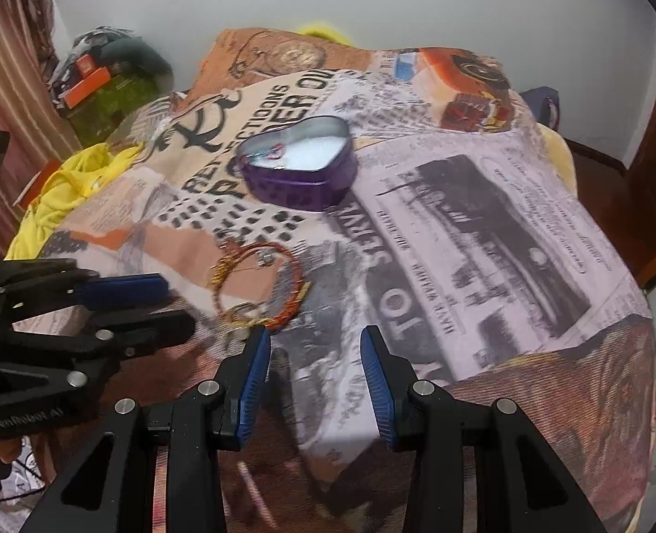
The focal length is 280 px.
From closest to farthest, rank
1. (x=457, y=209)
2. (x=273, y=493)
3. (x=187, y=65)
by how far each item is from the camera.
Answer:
(x=273, y=493), (x=457, y=209), (x=187, y=65)

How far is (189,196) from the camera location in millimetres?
228

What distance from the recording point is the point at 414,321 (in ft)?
0.450

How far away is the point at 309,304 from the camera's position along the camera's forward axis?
0.154 meters

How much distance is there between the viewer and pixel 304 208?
20.6cm

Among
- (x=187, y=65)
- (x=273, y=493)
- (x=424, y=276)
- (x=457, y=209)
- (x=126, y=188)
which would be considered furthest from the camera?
(x=187, y=65)

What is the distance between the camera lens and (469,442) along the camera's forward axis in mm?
64

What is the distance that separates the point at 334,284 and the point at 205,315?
78 mm

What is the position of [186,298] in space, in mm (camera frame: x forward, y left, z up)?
(163, 89, -20)

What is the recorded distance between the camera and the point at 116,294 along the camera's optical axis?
4.87 inches

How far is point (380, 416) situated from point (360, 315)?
69 millimetres

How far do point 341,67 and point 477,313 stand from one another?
54.8 centimetres

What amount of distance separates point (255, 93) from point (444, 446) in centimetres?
40.4

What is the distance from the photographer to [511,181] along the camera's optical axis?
199 millimetres

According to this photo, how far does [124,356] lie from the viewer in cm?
9.1

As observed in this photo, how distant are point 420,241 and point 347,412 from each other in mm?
107

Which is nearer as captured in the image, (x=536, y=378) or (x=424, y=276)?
(x=536, y=378)

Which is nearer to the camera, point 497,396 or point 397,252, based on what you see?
point 497,396

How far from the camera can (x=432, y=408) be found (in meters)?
0.069

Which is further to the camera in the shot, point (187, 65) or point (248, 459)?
point (187, 65)

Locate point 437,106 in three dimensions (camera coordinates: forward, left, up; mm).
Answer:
(296, -140, 198)

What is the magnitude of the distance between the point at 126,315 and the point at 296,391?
86 millimetres

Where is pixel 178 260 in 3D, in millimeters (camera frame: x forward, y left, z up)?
(174, 101, 4)
